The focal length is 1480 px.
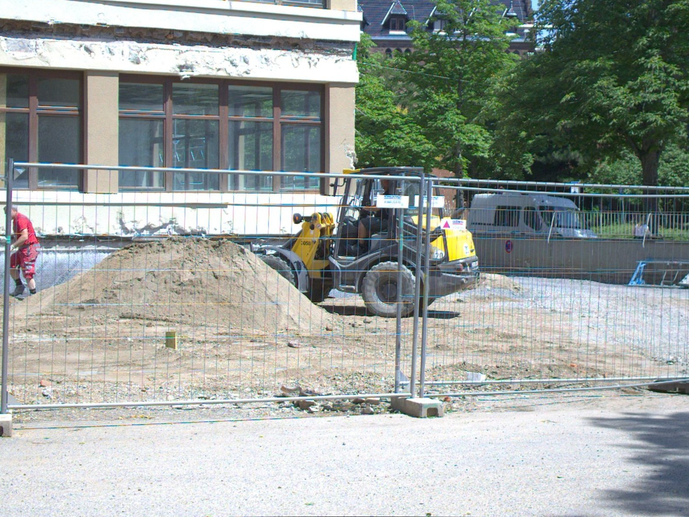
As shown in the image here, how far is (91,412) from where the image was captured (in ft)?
38.0

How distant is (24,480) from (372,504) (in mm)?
2289

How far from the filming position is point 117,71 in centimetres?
3130

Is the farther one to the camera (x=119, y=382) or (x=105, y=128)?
(x=105, y=128)

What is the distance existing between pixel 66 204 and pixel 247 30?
5.66 metres

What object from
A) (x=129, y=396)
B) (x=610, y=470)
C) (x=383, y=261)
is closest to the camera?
(x=610, y=470)

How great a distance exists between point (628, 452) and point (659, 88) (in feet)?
109

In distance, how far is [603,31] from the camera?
4359cm

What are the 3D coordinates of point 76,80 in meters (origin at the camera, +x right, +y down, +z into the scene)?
(-5.66, -3.73, 31.09)

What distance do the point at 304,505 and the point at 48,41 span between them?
77.3 feet

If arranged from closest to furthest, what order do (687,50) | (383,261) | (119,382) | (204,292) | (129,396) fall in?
(129,396)
(119,382)
(204,292)
(383,261)
(687,50)

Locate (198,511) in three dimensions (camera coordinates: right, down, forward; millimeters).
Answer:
(-824, 1418, 8342)

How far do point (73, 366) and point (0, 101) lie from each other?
15.6 metres

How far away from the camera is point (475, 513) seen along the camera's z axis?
8.31 metres

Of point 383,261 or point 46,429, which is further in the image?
point 383,261

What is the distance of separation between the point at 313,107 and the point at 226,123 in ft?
19.9

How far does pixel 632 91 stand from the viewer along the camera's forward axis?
135ft

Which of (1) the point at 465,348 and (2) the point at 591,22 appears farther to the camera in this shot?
(2) the point at 591,22

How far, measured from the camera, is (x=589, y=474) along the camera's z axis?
9.71 meters

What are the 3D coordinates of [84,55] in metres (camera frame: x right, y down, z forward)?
(-5.43, -4.21, 30.86)

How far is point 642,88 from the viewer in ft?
150

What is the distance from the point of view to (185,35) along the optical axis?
32066 millimetres

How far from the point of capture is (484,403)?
13222 millimetres
